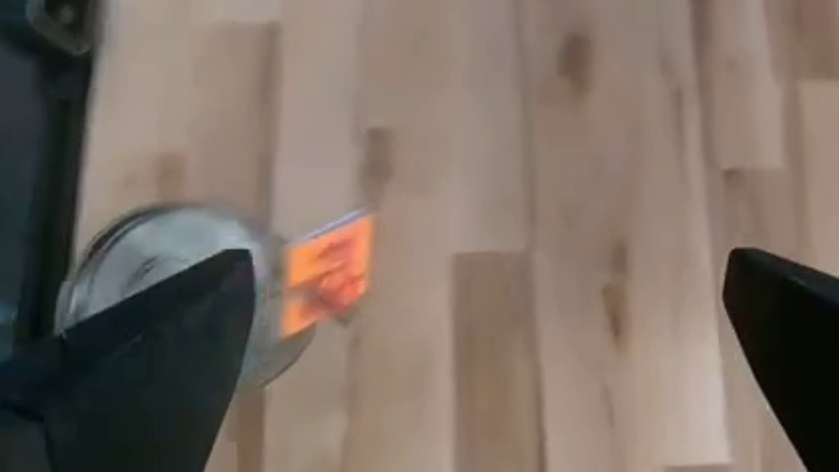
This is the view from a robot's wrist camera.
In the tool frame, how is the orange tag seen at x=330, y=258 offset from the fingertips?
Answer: It's 53 millimeters left, 64 millimeters down and 119 millimeters forward in the gripper's frame.
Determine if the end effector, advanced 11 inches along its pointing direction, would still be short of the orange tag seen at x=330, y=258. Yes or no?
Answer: no
